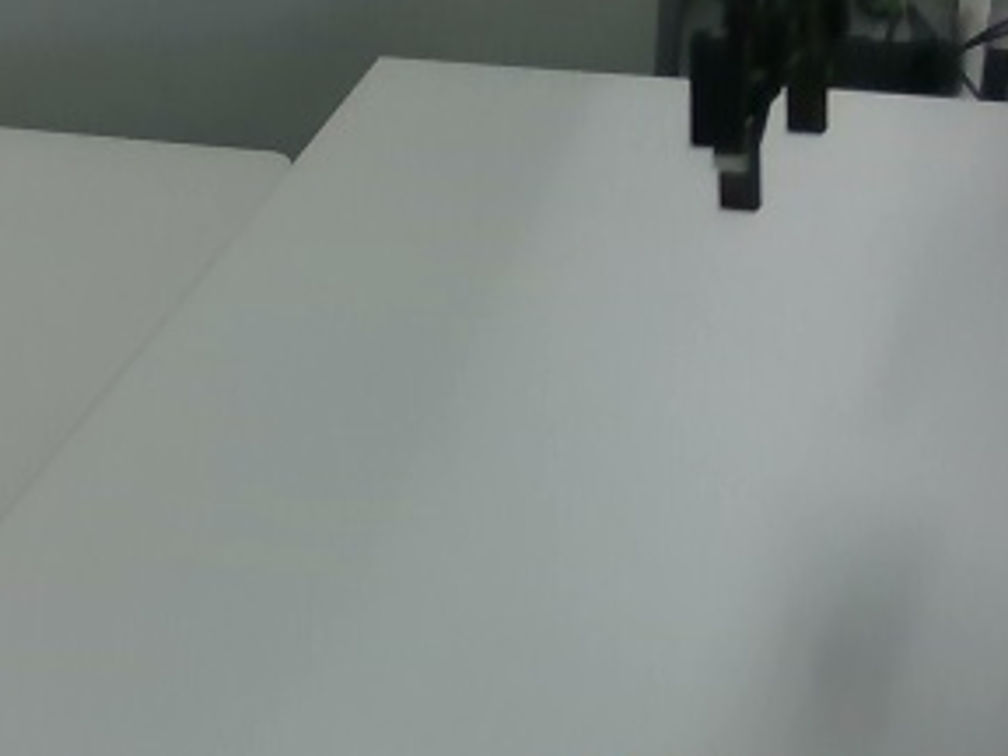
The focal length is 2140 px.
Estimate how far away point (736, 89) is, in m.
1.05
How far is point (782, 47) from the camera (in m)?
1.07
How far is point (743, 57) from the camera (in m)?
1.04
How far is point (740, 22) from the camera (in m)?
1.06
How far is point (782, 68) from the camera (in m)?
1.07
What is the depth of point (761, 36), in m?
1.06
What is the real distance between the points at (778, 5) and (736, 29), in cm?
3.7
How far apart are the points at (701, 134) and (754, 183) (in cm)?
4.8
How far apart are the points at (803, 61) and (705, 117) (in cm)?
11.5
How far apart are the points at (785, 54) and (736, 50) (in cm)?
5.1
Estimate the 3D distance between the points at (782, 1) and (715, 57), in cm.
5.9
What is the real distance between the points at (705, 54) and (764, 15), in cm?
4.0
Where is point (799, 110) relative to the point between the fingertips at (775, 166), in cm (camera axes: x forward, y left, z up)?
2.1, -1.9, 3.5
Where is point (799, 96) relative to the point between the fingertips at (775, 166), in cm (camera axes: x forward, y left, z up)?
1.6, -1.7, 4.2
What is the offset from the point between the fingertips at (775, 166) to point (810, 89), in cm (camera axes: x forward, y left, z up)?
1.0, -2.1, 4.4
